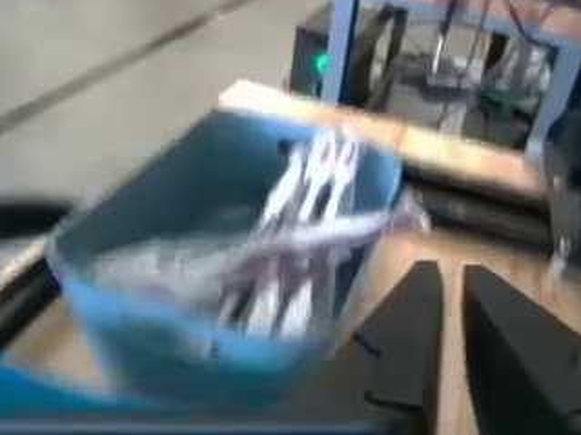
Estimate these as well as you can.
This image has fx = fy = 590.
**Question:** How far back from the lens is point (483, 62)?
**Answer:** about 2.42 metres

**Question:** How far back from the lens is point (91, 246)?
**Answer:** about 0.32 metres

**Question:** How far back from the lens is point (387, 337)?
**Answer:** about 0.07 metres

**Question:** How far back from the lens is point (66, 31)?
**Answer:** about 3.00 metres

